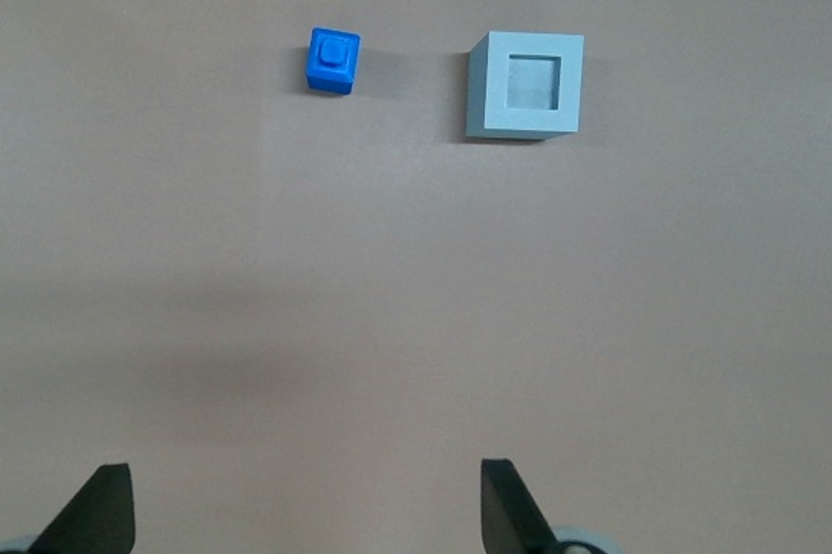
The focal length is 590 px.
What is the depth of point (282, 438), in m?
0.657
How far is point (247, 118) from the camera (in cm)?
62.2
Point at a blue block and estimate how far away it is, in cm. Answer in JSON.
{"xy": [523, 77], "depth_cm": 56.5}
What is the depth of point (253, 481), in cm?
66.1
